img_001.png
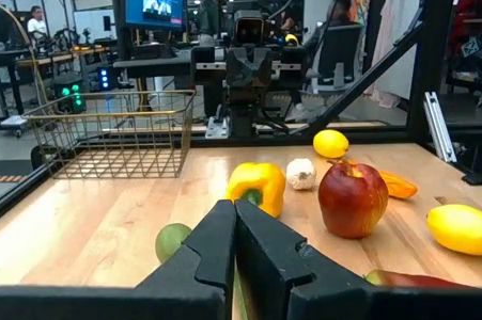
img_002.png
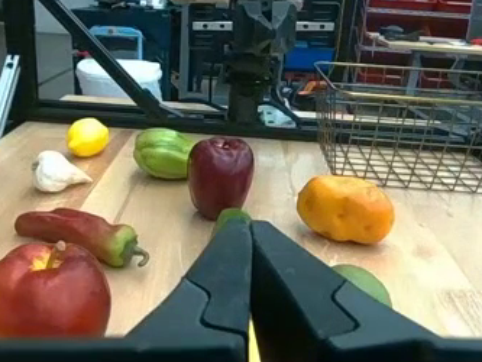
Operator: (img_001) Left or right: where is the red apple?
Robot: Right.
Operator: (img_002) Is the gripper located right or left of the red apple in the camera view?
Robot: Right.
